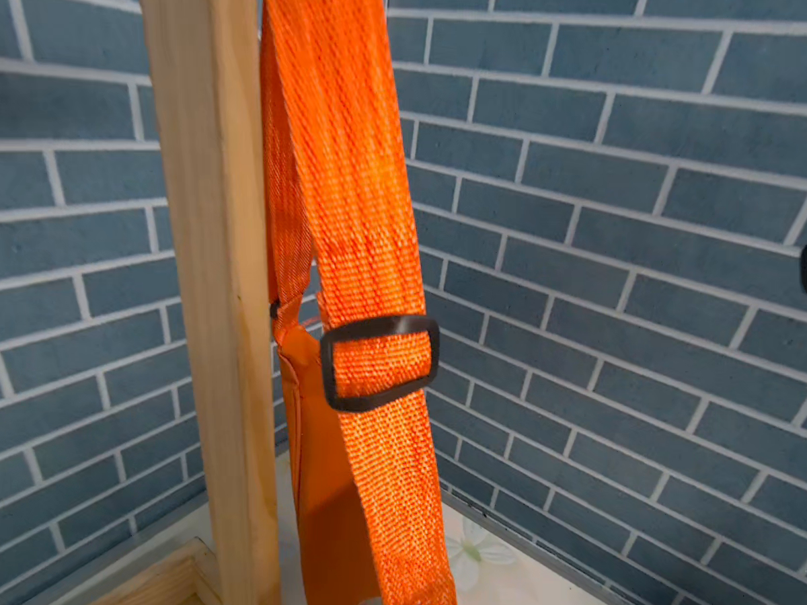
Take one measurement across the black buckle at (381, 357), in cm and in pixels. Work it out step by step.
Actual size ≈ 2.1 cm
Edge pixels: (377, 317), (386, 403)
Size in pixels = √((386 - 377)² + (403 - 317)²) = 86 px
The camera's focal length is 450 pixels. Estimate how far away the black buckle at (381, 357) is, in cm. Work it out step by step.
Depth = focal length × actual size / size in pixels = 450 × 2.1 / 86 = 11.0 cm
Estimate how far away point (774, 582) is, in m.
0.428
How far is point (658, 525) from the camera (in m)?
0.477
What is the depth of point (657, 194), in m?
0.379
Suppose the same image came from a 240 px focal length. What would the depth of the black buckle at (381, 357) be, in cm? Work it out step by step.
Depth = focal length × actual size / size in pixels = 240 × 2.1 / 86 = 5.9 cm
